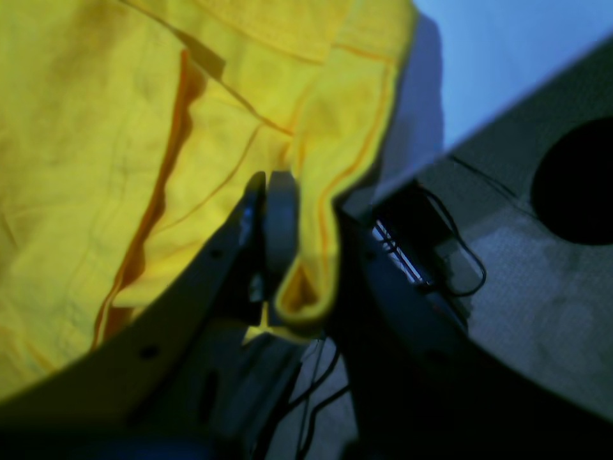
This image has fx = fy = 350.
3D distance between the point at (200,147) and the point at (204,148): 0.2 centimeters
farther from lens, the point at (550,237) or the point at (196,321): the point at (550,237)
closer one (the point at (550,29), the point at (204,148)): the point at (550,29)
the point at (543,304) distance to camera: 80.5 centimeters
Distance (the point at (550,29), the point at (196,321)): 11.6 centimeters
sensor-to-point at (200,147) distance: 13.7 centimeters
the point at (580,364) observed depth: 81.9 centimeters
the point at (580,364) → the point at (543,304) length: 17.0 centimeters
